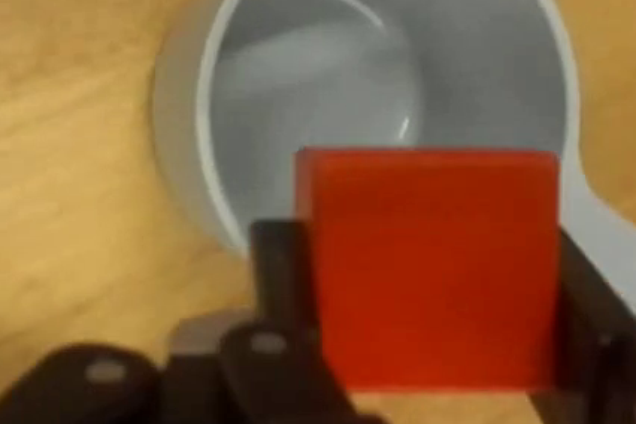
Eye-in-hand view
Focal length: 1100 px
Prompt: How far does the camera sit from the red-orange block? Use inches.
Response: 5.9

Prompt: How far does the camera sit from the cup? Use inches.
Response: 10.6

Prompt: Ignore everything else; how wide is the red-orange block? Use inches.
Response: 1.3

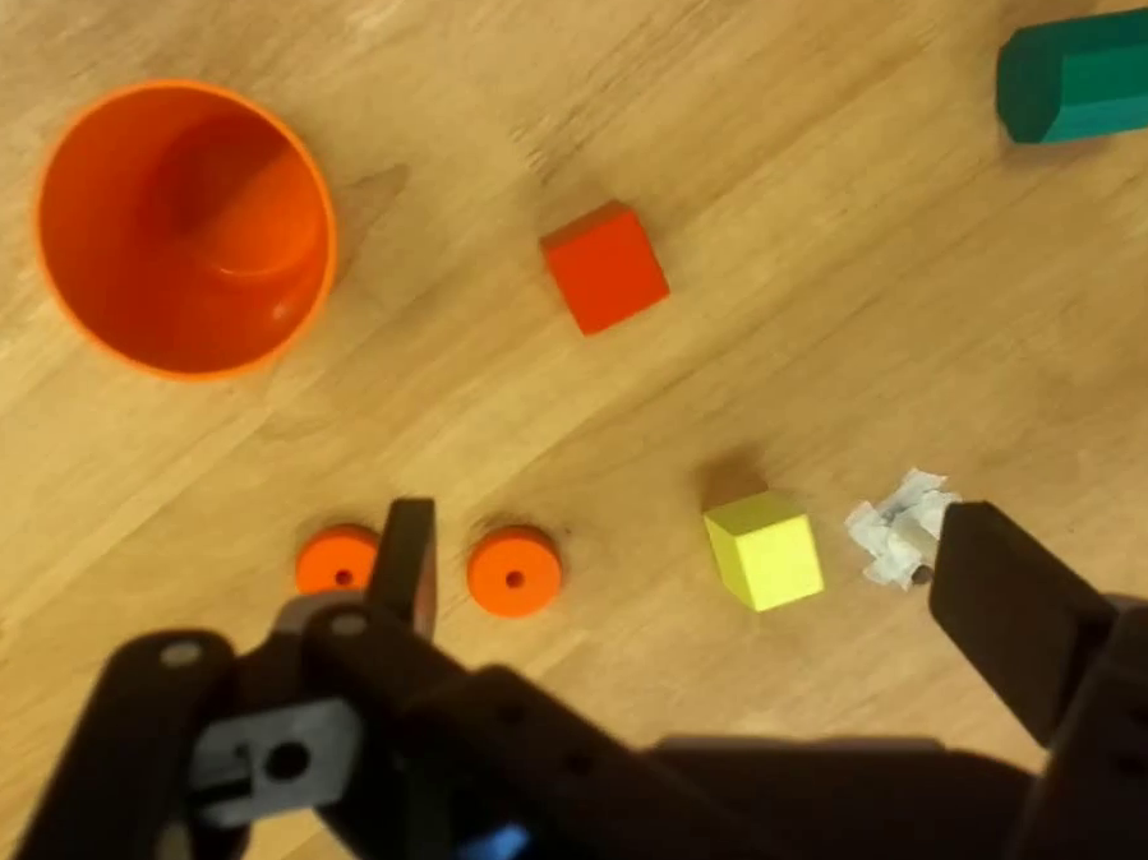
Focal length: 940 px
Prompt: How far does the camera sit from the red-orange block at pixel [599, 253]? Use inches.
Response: 12.0

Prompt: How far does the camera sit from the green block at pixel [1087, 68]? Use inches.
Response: 11.4

